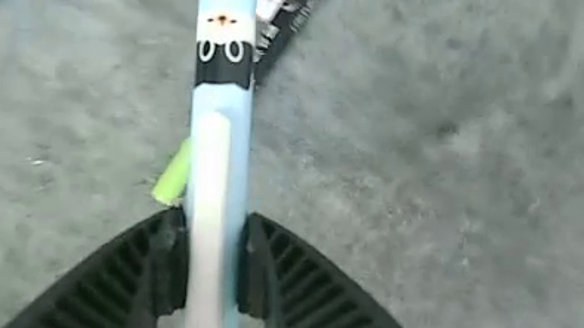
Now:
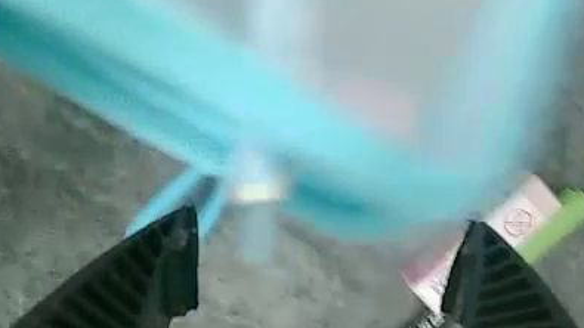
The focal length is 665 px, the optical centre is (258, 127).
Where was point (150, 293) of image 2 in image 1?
on the gripper
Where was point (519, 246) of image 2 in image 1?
out of view
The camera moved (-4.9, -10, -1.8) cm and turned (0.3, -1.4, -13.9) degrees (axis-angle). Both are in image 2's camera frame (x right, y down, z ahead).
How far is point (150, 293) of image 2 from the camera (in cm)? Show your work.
In image 1: it moves with the camera, so can't triangulate
Estimated depth ≈ 10.9 cm
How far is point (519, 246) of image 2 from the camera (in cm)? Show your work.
In image 1: out of view, so can't triangulate
Estimated depth ≈ 23.9 cm
